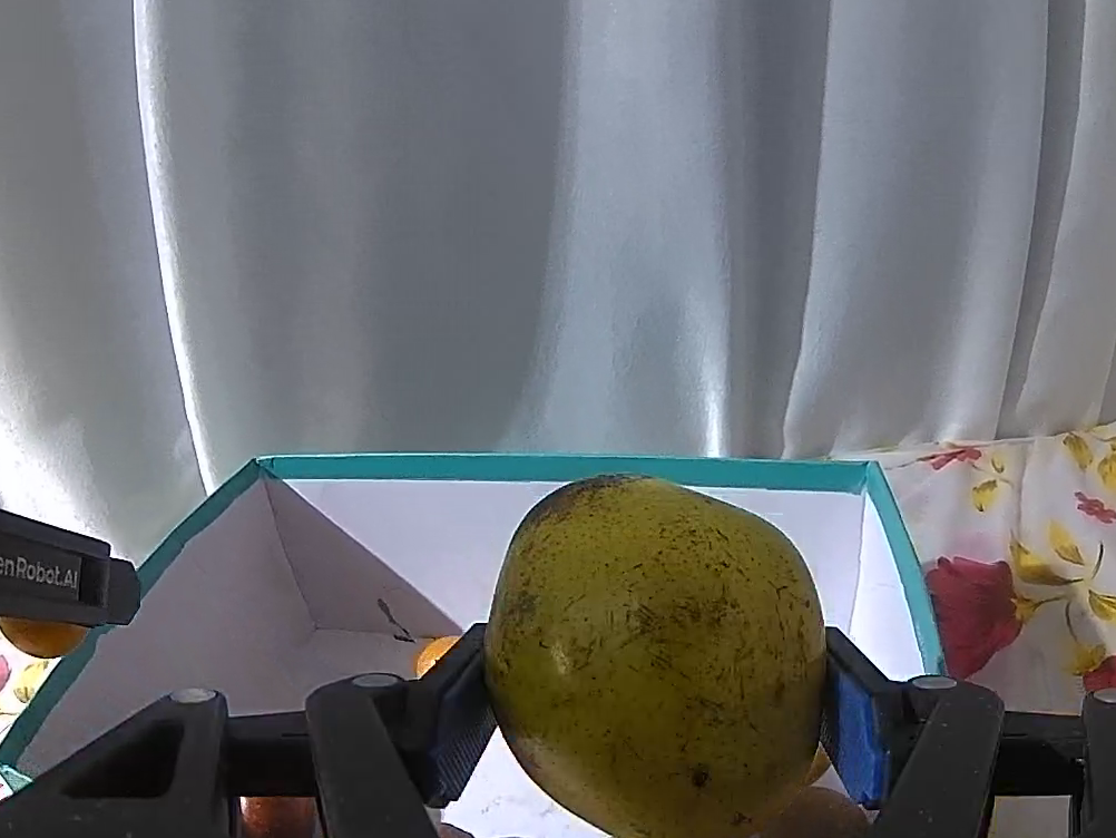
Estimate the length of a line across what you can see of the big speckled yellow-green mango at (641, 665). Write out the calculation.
True size ≈ 4.8 cm
Edges: (486, 658), (824, 675)
Size in the image = √((824 − 486)² + (675 − 658)²) = 338 px
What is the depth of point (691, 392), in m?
0.475
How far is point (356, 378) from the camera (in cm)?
42.9
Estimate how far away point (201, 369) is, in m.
0.387
